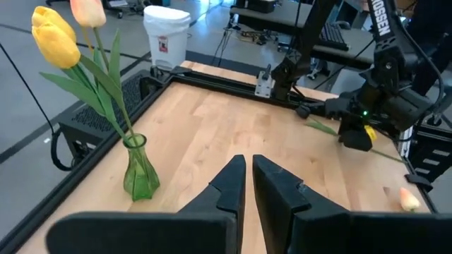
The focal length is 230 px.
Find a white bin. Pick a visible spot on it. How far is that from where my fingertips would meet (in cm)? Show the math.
Where the fingertips would meet: at (249, 169), depth: about 11.0 cm
White bin: at (166, 35), depth: about 240.4 cm
Ahead = object depth - fingertip depth = 240.4 - 11.0 = 229.4 cm
Right of the fingertips: about -66.0 cm
Down from the fingertips: about -100.9 cm
Distance = sqrt(ahead^2 + right^2 + down^2) = sqrt(229.4^2 + (-66.0)^2 + (-100.9)^2) = 259.2 cm
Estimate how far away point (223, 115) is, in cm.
68.0
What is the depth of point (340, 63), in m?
1.11
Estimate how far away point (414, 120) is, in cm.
45.8
